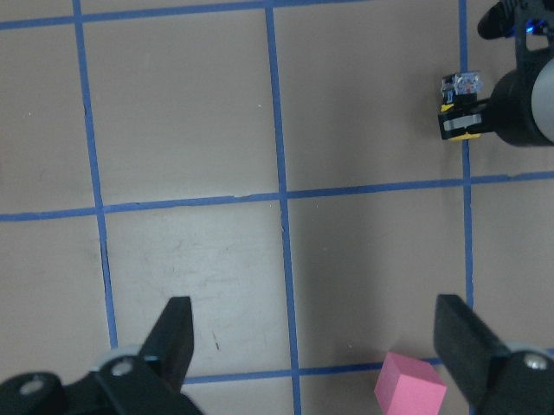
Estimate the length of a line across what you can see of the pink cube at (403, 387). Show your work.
Real size ≈ 8.3 cm
Edges: (377, 380), (443, 398)
Size in the image = sqrt((443 - 377)^2 + (398 - 380)^2) = 68 px
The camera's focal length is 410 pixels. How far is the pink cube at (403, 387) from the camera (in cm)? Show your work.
Distance from the camera = focal length * real size / size in the image = 410 * 8.3 / 68 = 50.0 cm
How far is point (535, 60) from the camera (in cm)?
32.5
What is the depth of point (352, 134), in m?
0.514
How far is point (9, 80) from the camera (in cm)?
50.4
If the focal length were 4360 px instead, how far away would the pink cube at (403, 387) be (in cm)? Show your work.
Distance from the camera = focal length * real size / size in the image = 4360 * 8.3 / 68 = 532.2 cm
